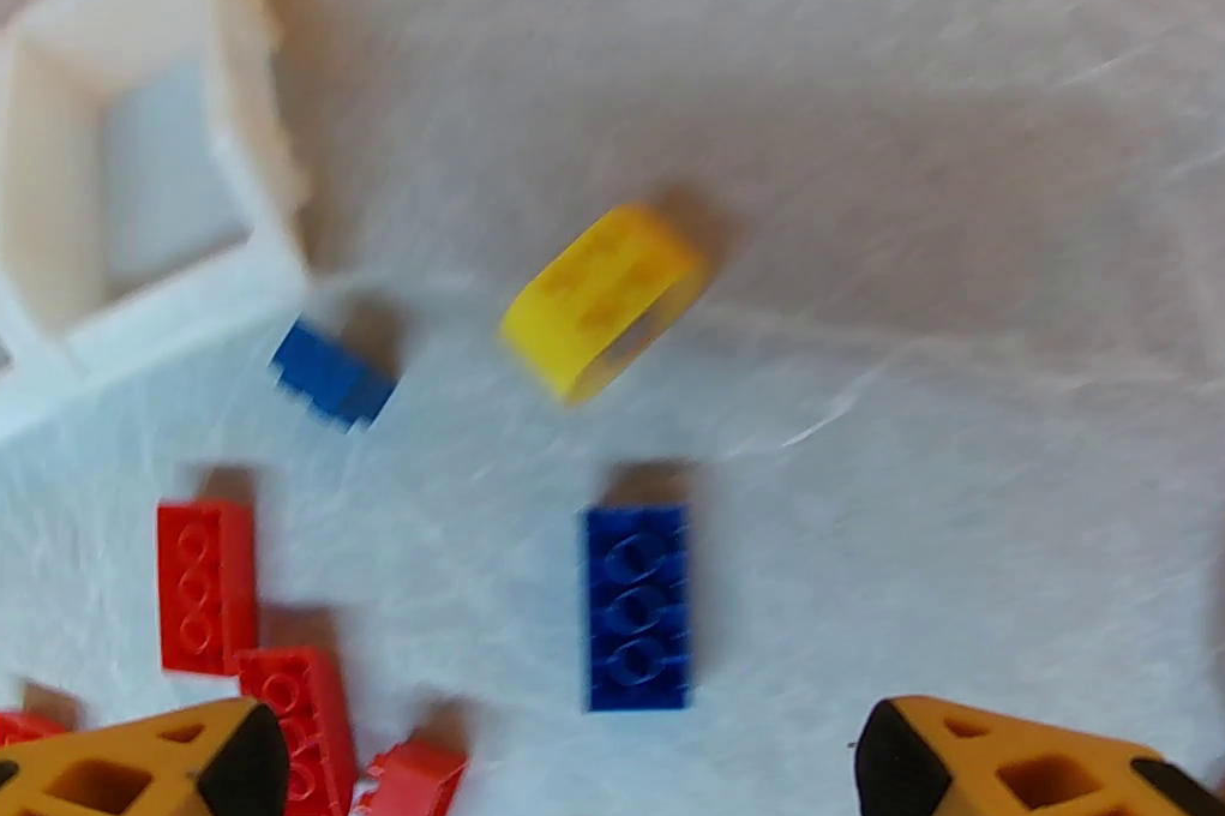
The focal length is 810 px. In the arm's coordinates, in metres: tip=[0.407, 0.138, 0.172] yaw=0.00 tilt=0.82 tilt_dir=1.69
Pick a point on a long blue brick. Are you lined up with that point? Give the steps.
Long blue brick: at (634, 611)
Spot straight below the gripper: (623, 649)
Gap right in the image ≈ 0.003 m
Gap up in the image ≈ 0.012 m
Image right, in the arm's axes = (cos(yaw), sin(yaw)) = (cos(0.00), sin(0.00)) = (1.000, 0.000)
Image up, in the arm's axes = (-sin(yaw), cos(yaw)) = (0.000, 1.000)
Move = gap right · image right + gap up · image up = 0.003 · (1.000, 0.000) + 0.012 · (0.000, 1.000) = (0.003, 0.012) m
Target = tip + move = (0.407, 0.138) + (0.003, 0.012) = (0.410, 0.150) m
Length of the move = √(0.003² + 0.012²) = 0.012 m
Lined up (within 0.02 m)? 0.012 < 0.02, so yes
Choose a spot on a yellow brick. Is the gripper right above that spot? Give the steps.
Yellow brick: at (604, 313)
Spot straight below the gripper: (623, 649)
Gap right in the image ≈ -0.003 m
Gap up in the image ≈ 0.101 m
Image right, in the arm's axes = (cos(yaw), sin(yaw)) = (cos(0.00), sin(0.00)) = (1.000, 0.000)
Image up, in the arm's axes = (-sin(yaw), cos(yaw)) = (0.000, 1.000)
Move = gap right · image right + gap up · image up = -0.003 · (1.000, 0.000) + 0.101 · (0.000, 1.000) = (-0.003, 0.101) m
Target = tip + move = (0.407, 0.138) + (-0.003, 0.101) = (0.404, 0.239) m
Length of the move = √((-0.003)² + 0.101²) = 0.101 m
Lined up (within 0.02 m)? 0.101 ≥ 0.02, so no
